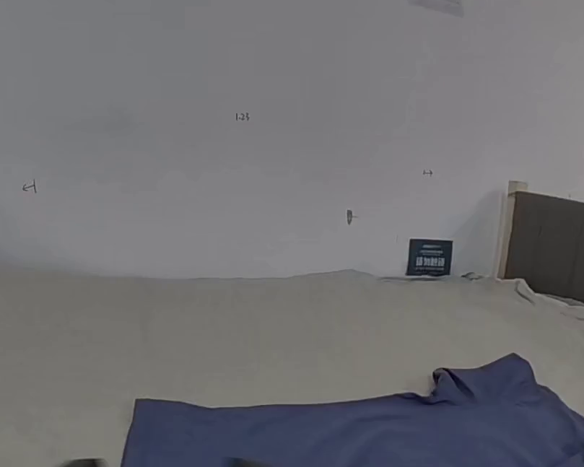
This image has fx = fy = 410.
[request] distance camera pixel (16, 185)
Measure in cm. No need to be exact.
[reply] 103cm
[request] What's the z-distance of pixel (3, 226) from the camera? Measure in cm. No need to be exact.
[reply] 104cm
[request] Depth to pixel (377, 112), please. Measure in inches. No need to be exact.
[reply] 50in
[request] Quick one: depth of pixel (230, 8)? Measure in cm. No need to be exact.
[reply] 111cm
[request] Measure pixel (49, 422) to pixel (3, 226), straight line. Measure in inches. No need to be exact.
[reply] 36in
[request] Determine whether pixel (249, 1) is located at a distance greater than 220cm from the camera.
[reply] no
